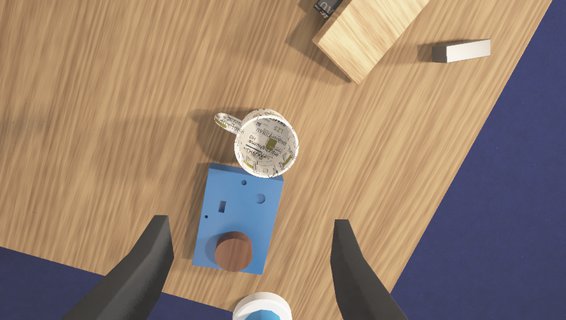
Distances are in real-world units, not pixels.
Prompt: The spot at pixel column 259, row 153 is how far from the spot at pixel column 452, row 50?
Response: 26.6 centimetres

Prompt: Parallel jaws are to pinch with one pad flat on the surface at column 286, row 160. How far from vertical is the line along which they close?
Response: 88°

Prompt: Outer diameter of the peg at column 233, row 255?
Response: 4.9 centimetres

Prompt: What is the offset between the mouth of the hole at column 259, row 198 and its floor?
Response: 0.4 centimetres

